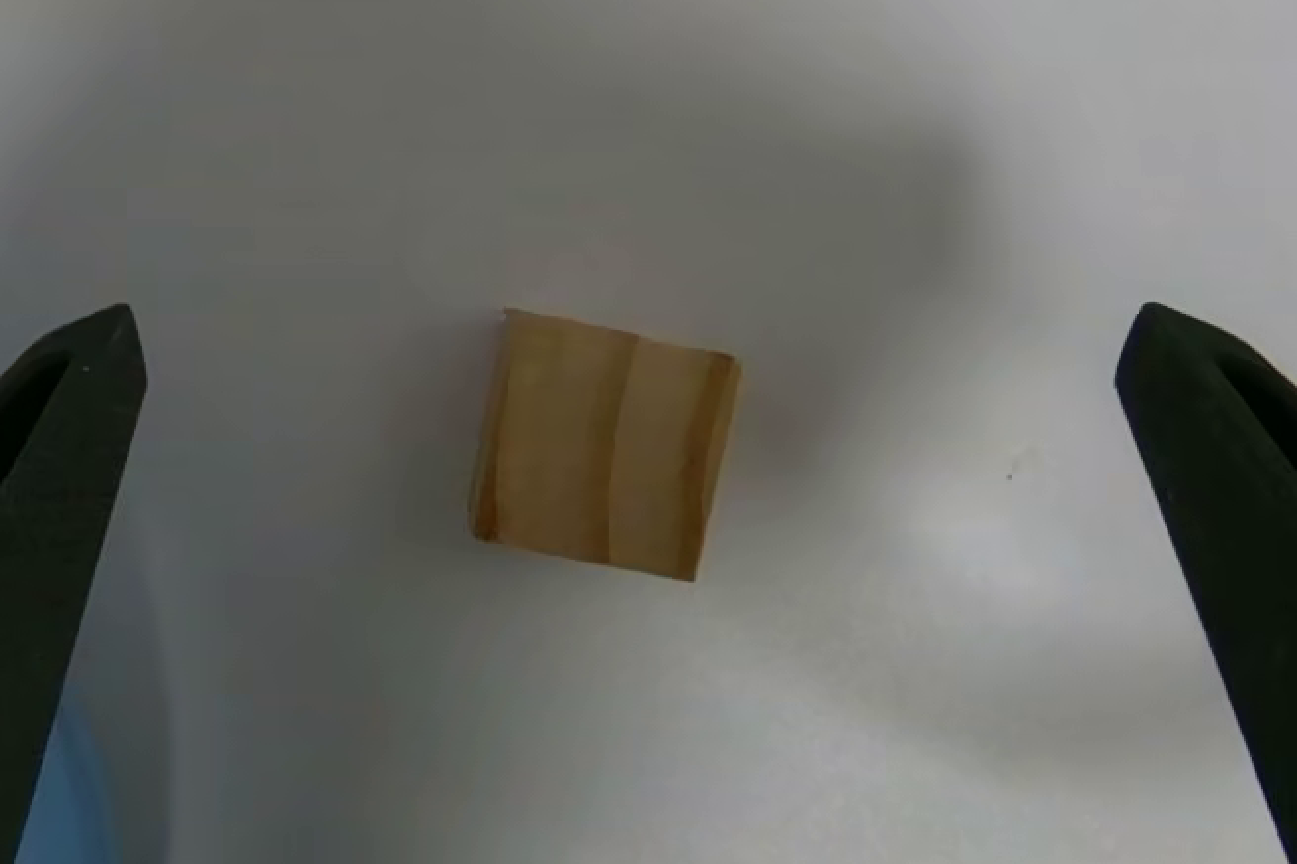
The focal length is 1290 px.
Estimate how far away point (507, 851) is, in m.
0.165
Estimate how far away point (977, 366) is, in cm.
16.5
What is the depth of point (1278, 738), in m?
0.091
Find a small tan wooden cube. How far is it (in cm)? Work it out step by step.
Pixel: (607, 400)
Opposite edges: (486, 421), (719, 470)
Apparent size = sqrt((719 - 486)^2 + (470 - 421)^2) = 238 px
True size ≈ 2.5 cm
Depth = focal length * true size / apparent size = 1290 * 2.5 / 238 = 13.6 cm
